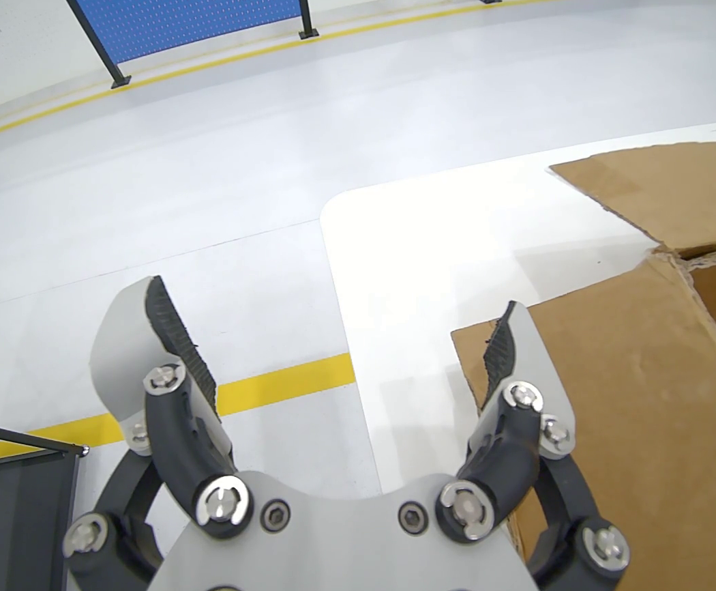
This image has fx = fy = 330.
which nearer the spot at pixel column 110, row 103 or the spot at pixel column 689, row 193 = The spot at pixel column 689, row 193
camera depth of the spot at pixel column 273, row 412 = 95 centimeters
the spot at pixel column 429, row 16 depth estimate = 222 centimeters
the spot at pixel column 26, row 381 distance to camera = 102 centimeters
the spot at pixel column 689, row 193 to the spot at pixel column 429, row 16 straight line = 280 centimeters
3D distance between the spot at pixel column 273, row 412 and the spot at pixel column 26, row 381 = 91 centimeters
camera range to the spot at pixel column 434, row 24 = 214 centimeters
